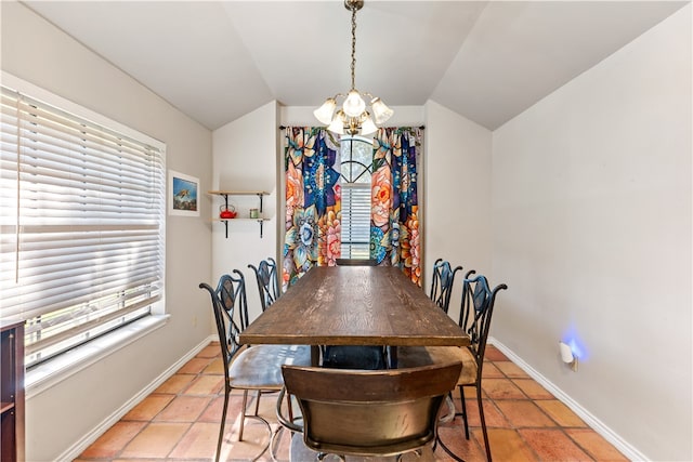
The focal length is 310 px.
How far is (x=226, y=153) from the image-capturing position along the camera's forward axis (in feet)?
11.4

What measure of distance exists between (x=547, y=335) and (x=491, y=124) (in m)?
2.13

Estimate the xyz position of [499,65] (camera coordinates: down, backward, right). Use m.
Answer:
(-1.30, -2.46, 1.20)

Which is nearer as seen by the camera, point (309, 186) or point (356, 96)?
point (356, 96)

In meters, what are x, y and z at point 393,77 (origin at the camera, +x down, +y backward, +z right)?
(-1.46, -2.97, 0.45)

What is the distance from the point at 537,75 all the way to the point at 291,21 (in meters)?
1.86

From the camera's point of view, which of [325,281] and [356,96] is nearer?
[356,96]

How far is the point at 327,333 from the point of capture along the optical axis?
1236 mm

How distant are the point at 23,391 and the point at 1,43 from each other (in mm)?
1506

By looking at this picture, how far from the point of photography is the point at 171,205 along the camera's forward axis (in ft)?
8.91

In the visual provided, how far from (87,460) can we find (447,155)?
12.2 feet

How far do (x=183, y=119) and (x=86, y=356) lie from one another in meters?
2.07

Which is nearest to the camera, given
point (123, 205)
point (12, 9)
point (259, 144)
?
point (12, 9)

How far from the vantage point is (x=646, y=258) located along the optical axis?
168cm

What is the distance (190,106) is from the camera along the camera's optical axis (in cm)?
285

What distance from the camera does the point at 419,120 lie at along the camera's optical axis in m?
3.62

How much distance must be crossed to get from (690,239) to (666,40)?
1013mm

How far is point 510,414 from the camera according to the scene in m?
2.16

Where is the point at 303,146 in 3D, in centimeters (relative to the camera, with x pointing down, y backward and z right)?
(-95, -352, -48)

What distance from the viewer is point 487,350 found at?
3318 millimetres

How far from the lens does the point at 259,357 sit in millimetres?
1793

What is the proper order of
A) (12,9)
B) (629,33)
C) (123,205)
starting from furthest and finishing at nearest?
(123,205) → (629,33) → (12,9)
